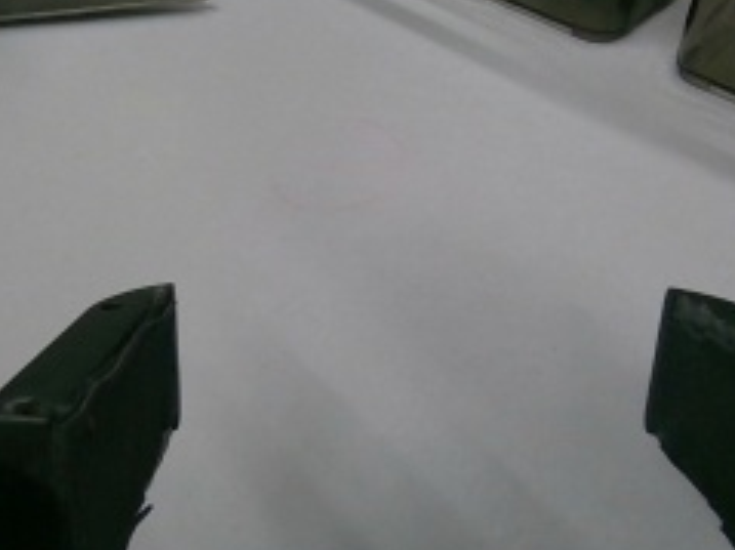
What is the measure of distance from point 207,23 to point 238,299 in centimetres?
13.4

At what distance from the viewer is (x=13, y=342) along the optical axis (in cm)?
16.3

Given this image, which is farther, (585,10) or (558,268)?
(585,10)

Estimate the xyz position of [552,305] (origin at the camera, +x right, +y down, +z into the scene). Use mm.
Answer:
(42, 7, 155)

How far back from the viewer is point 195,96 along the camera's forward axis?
0.219m

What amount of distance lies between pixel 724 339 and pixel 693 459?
18 millimetres

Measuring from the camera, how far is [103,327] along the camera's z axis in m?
0.080

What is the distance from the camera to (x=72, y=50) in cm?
24.5

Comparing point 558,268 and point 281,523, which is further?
point 558,268

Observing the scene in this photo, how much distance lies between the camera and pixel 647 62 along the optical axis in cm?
20.6

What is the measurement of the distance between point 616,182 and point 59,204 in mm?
156

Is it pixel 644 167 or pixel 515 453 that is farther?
pixel 644 167

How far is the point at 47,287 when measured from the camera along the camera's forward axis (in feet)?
0.569

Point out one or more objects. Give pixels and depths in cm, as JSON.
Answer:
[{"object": "knife", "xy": [50, 7], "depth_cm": 26.5}]

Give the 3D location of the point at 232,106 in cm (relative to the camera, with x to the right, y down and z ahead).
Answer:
(-4.4, -5.4, 21.4)

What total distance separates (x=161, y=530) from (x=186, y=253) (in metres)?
0.073

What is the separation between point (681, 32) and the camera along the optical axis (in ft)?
0.701

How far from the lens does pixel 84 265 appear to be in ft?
0.580
